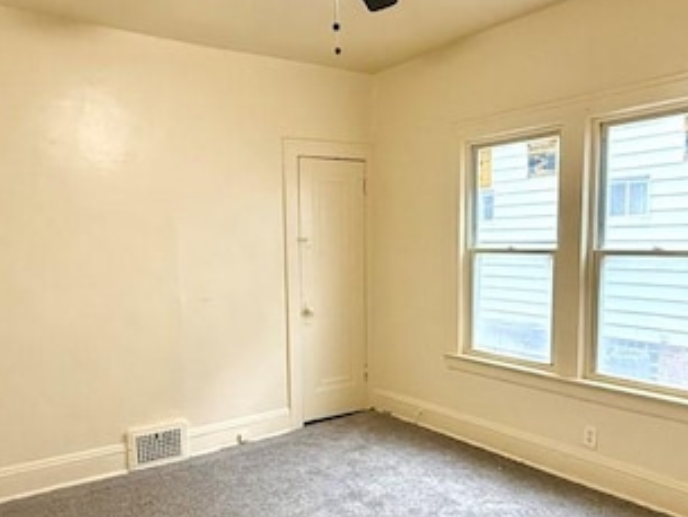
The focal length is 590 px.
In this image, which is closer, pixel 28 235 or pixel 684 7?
pixel 684 7

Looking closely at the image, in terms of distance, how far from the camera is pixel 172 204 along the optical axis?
392cm

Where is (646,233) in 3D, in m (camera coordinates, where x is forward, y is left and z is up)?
(3.00, -1.56, 0.11)

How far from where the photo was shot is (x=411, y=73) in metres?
4.44

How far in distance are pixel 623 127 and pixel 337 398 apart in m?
2.84

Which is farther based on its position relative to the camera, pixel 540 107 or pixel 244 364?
pixel 244 364

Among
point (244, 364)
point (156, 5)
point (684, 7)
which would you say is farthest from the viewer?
point (244, 364)

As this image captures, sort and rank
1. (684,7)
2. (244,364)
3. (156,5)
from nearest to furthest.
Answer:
(684,7) < (156,5) < (244,364)

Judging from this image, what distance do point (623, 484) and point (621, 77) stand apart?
213cm

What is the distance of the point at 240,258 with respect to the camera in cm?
420

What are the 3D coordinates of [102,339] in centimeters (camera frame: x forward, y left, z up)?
(364, 146, -51)

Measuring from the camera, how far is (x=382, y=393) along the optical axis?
15.6 ft

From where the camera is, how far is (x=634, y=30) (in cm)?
302

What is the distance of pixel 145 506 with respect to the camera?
3135 mm

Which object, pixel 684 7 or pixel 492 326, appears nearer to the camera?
pixel 684 7

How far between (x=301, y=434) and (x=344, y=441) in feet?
1.18

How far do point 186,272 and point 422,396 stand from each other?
193 centimetres

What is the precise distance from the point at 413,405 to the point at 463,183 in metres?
1.70

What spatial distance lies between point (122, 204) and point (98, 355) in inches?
36.8

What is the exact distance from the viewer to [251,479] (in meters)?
3.46

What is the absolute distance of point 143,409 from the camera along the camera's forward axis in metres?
3.76

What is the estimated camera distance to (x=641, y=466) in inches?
116

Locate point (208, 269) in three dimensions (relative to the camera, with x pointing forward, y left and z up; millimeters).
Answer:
(4061, 902, -99)
